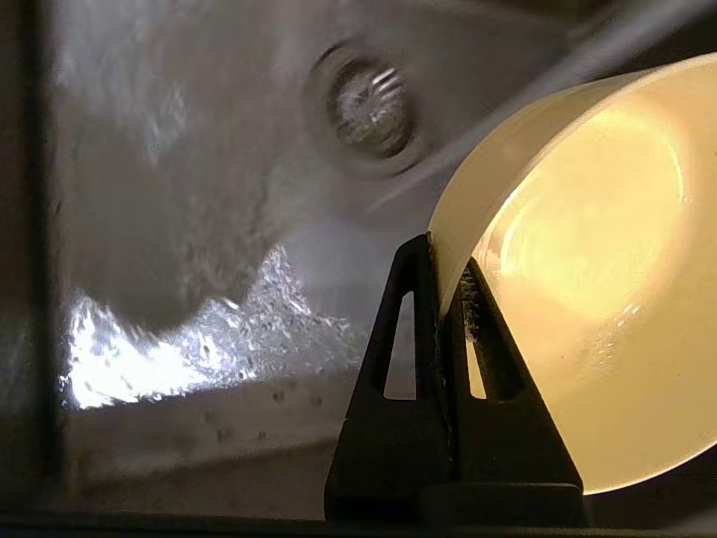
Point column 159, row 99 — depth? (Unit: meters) about 0.355 meters
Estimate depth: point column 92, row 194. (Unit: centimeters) about 33.7 centimeters
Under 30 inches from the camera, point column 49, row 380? yes
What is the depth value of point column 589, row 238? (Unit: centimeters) about 16.9 centimeters
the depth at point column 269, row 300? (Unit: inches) about 14.8 inches
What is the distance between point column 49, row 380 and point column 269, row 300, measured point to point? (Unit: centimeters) about 15.1 centimeters
